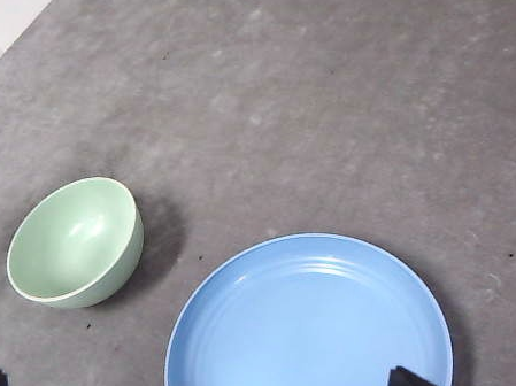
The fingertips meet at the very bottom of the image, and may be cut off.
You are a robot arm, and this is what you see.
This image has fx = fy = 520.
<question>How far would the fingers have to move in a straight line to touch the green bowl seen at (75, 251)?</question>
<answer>17 in away.</answer>
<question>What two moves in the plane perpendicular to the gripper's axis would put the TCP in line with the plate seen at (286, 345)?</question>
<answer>You'd move 3 in right and 5 in down.</answer>
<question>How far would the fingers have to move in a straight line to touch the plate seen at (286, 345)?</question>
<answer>11 in away.</answer>
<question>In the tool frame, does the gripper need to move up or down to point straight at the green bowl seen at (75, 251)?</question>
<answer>It's down.</answer>
